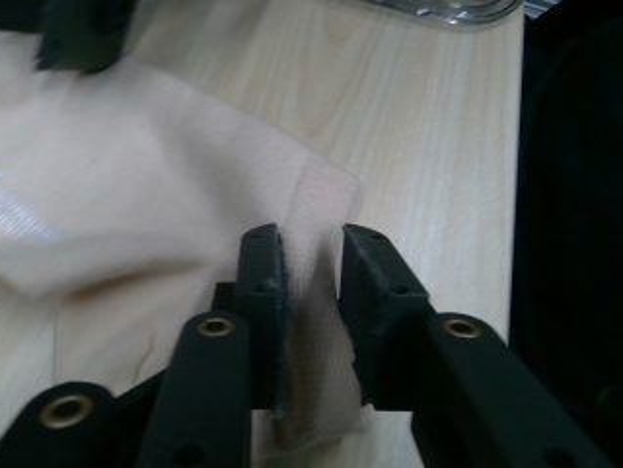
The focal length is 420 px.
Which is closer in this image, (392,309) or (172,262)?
(392,309)

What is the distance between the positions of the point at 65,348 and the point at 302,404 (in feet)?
0.170

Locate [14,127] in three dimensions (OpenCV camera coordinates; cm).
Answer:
(-7.7, -2.8, 10.3)

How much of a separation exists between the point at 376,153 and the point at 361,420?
3.23 inches

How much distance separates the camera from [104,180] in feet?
0.336

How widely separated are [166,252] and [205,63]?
0.255ft

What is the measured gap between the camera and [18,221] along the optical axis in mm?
92

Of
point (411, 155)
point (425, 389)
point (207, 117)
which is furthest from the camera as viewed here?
point (411, 155)

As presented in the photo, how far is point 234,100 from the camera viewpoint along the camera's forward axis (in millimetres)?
138

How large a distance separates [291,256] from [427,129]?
76 millimetres

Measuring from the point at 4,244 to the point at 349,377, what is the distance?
0.082m

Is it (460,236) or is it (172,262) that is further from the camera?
(460,236)

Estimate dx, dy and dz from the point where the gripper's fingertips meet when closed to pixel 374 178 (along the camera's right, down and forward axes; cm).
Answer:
(2.0, -2.5, 2.1)

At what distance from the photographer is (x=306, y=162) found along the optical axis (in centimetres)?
11.6

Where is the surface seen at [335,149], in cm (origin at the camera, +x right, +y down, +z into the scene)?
(0.8, -2.7, 13.7)

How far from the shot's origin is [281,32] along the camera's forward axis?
153 millimetres

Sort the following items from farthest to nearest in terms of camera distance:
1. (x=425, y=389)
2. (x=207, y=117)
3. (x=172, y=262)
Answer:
1. (x=207, y=117)
2. (x=172, y=262)
3. (x=425, y=389)

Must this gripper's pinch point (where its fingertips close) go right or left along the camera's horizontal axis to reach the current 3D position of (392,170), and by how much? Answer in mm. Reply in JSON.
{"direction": "right", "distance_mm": 26}

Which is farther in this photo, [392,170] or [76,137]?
[392,170]

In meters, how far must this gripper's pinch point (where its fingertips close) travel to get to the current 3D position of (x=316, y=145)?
0.042

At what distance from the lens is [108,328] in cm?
8.8

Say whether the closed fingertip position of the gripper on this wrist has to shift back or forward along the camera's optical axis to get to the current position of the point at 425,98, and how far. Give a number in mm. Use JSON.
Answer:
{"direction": "forward", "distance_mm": 37}

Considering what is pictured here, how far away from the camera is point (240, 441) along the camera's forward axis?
4.8 cm

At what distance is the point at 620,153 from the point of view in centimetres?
16.6

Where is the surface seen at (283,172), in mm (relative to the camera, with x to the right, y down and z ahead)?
(-8, -16, 111)

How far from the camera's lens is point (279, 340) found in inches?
2.89

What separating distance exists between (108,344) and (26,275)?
0.076ft
